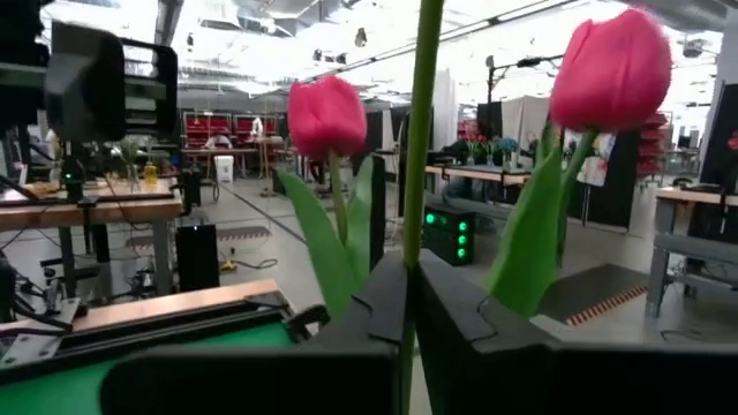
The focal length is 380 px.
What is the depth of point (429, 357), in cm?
8.7
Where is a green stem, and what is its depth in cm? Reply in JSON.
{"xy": [341, 214], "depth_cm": 18.2}
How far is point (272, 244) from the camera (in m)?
3.786
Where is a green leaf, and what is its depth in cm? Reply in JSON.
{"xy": [339, 287], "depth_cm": 17.1}
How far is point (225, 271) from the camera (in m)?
3.050
